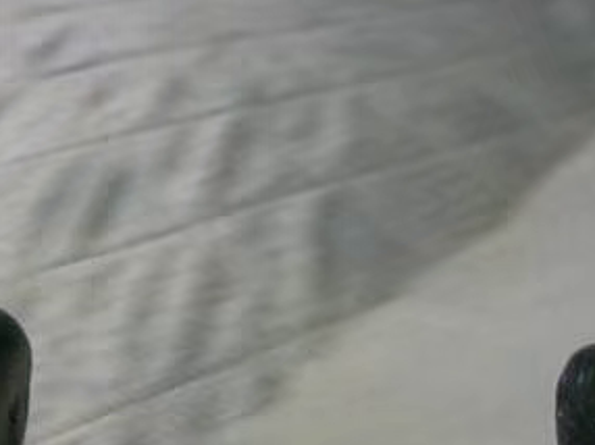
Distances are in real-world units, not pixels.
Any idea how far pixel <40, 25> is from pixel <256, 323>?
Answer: As the crow flies, pixel <40, 25> to pixel <256, 323> is 13.7 inches.
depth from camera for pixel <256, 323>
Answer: The distance between the camera and pixel <256, 323> comes out to 15.3 inches.
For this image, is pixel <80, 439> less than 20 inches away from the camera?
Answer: Yes
